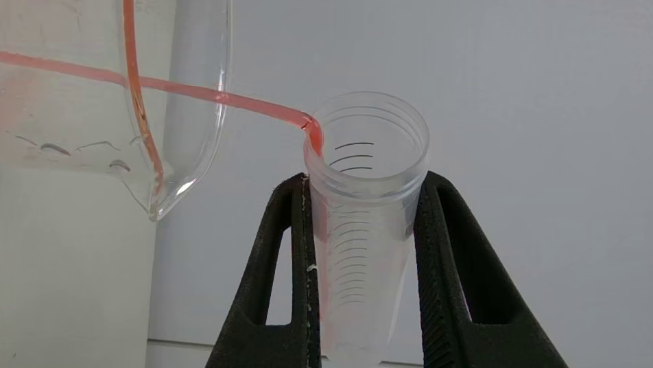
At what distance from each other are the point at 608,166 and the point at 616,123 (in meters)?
0.038

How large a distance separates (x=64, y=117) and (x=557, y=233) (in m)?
0.389

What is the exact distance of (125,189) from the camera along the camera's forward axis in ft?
1.045

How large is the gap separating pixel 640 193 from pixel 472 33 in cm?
20.7

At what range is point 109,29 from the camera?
0.926ft

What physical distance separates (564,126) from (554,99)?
0.025 meters

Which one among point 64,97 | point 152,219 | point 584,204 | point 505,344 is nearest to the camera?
point 505,344

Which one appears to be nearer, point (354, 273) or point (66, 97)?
point (354, 273)

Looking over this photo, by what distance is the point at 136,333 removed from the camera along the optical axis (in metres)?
0.352

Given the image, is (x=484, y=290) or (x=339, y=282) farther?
(x=339, y=282)

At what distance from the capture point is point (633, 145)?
15.60 inches

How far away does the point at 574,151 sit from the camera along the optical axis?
397 mm

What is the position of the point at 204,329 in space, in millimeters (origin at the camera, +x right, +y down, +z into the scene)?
(-110, 131, 396)

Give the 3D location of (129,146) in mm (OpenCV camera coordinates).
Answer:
(-141, -26, 320)

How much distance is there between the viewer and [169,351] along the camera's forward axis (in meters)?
0.395

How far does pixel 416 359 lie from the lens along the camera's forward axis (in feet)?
1.293

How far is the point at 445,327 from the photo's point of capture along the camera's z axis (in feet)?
0.340

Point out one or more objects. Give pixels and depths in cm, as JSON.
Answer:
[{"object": "test tube", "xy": [365, 228], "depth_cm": 14.8}]
